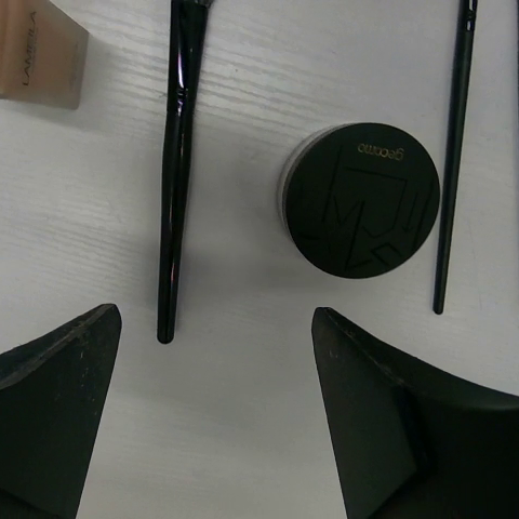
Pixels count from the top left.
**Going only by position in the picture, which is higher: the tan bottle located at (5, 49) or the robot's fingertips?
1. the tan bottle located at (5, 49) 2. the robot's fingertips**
1. the tan bottle located at (5, 49)

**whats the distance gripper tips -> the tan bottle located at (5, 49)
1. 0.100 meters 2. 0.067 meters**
1. 0.100 meters

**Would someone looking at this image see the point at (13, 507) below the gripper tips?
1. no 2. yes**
2. yes

